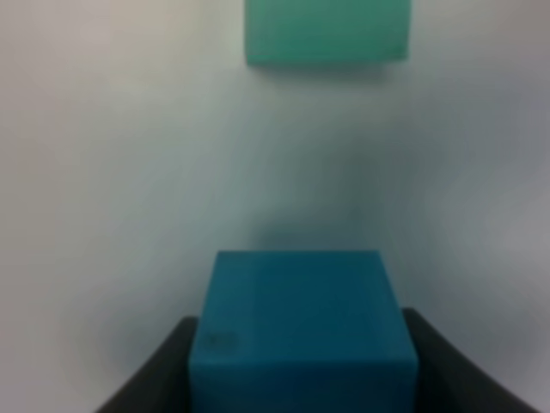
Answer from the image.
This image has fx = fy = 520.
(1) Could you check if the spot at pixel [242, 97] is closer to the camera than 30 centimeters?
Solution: yes
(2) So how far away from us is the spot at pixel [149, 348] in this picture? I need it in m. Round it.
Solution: Estimated at 0.19 meters.
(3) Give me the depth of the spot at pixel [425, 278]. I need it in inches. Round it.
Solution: Maybe 8 inches.
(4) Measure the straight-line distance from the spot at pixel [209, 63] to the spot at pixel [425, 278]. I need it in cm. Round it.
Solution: About 11 centimeters.
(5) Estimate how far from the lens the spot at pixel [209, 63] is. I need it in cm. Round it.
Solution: The camera is 17 centimeters from the spot at pixel [209, 63].
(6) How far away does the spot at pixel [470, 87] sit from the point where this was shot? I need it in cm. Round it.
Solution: Roughly 18 centimeters from the viewpoint.
